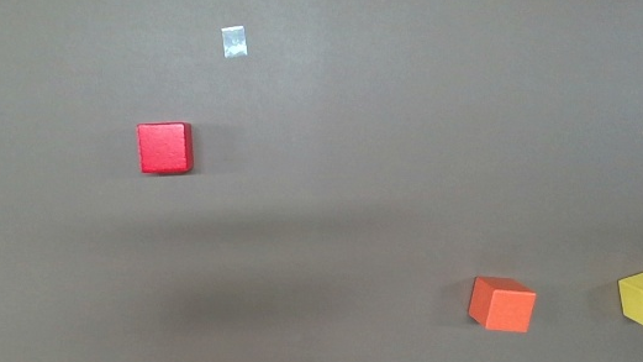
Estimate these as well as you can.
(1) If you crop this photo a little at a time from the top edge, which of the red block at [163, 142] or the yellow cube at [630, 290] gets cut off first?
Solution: the red block
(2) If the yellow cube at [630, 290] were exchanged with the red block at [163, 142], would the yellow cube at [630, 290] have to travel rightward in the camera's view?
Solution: no
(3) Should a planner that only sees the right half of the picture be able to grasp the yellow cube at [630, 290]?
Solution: yes
